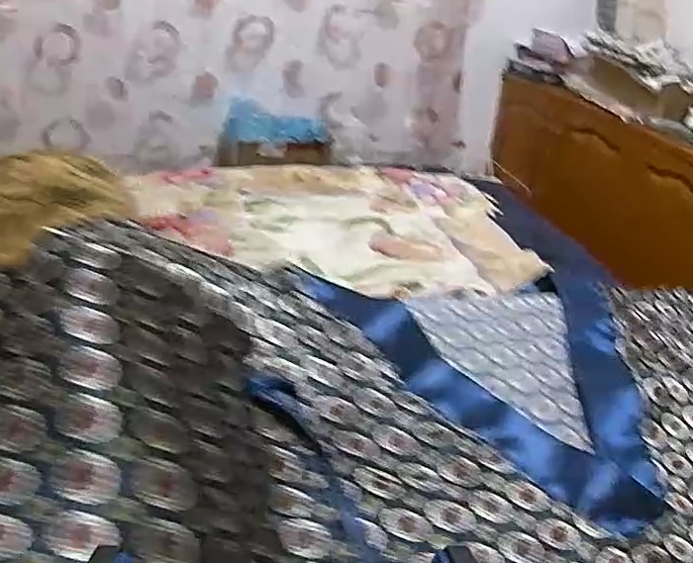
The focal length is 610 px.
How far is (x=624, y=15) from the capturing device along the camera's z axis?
6.264 feet

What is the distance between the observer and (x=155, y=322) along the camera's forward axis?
0.731 ft

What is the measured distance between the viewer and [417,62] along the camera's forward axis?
210.9 cm

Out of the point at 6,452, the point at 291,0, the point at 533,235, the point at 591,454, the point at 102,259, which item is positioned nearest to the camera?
the point at 6,452

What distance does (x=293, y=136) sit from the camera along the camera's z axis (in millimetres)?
1959

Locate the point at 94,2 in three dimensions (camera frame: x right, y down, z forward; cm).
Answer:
(-75.3, -92.2, 168.2)

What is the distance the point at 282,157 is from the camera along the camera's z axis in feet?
6.17

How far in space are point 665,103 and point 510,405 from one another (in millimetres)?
1726

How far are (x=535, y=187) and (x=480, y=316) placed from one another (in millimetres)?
1950

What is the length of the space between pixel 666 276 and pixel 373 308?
1.54 m

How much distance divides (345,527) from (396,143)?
2.11 meters

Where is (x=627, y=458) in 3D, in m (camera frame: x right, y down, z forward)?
(0.136, 0.078, 0.262)

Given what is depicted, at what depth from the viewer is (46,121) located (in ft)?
5.86

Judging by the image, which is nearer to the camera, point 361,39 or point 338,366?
point 338,366

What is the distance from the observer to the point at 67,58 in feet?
5.67

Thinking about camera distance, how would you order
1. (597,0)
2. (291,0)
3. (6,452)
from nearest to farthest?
(6,452) < (291,0) < (597,0)

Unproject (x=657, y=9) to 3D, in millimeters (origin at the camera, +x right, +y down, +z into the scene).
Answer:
(1138, -1045, 1878)

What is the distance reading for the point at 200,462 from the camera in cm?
18.4

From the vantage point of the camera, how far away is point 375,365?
0.30 meters

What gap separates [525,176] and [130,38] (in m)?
1.46

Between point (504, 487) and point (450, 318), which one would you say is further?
point (450, 318)

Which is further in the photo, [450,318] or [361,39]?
[361,39]

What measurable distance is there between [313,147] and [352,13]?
20.70 inches
